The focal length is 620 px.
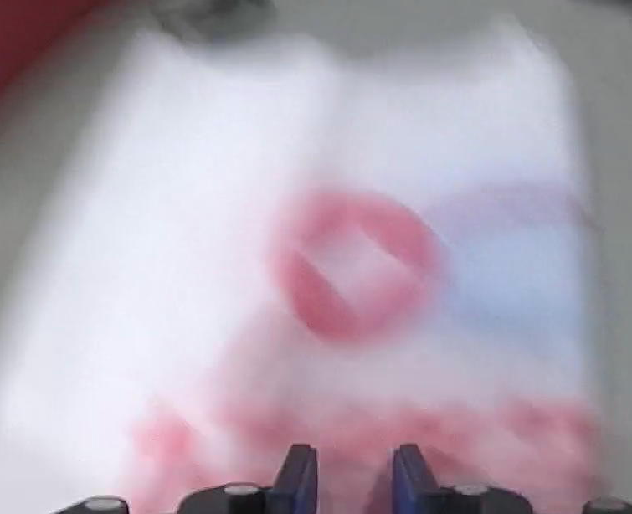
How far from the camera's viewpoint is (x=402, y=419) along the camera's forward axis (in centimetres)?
16.3

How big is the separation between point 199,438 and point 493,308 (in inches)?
3.68

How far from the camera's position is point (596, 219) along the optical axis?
0.20m

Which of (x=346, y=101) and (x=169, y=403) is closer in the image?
(x=169, y=403)

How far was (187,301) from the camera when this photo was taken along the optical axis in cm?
18.8

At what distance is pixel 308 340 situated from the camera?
0.18m

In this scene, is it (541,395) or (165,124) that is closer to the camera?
(541,395)

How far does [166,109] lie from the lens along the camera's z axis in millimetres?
241

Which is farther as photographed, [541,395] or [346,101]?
[346,101]

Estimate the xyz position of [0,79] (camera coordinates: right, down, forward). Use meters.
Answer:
(-0.162, -0.095, 0.284)

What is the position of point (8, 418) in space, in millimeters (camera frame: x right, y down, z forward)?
(-94, 46, 168)

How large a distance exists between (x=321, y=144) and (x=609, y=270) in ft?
0.36

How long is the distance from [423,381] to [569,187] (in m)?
0.09

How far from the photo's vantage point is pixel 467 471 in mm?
154

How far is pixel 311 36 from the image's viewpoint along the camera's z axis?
10.30 inches

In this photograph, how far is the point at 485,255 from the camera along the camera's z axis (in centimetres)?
19.2

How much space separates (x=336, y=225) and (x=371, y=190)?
1.9cm

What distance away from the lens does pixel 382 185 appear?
21.0 centimetres

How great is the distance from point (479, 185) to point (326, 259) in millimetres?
60

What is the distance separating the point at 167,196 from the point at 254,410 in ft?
0.28

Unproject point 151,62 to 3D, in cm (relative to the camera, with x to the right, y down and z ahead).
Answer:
(-7.3, -8.7, 26.0)
